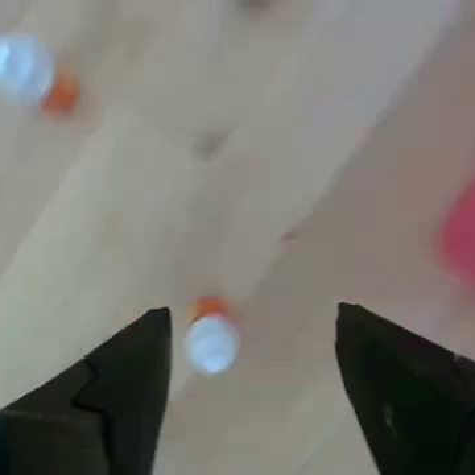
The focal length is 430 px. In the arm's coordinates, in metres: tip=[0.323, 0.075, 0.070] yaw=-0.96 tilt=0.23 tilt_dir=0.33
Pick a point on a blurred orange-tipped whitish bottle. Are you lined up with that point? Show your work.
Blurred orange-tipped whitish bottle: at (210, 338)
Going straight down, the gripper lands at: (223, 264)
Offset right in the image ≈ -0.007 m
Offset up in the image ≈ -0.019 m
Image right, in the arm's axes = (cos(yaw), sin(yaw)) = (cos(-0.96), sin(-0.96)) = (0.574, -0.819)
Image up, in the arm's axes = (-sin(yaw), cos(yaw)) = (0.819, 0.574)
Move = offset right · image right + offset up · image up = -0.007 · (0.574, -0.819) + (-0.019) · (0.819, 0.574) = (-0.020, -0.005) m
New position = tip + move = (0.323, 0.075) + (-0.020, -0.005) = (0.303, 0.070) m
Length of the move = √((-0.020)² + (-0.005)²) = 0.021 m
Lined up (within 0.02 m)? 0.021 ≥ 0.02, so no
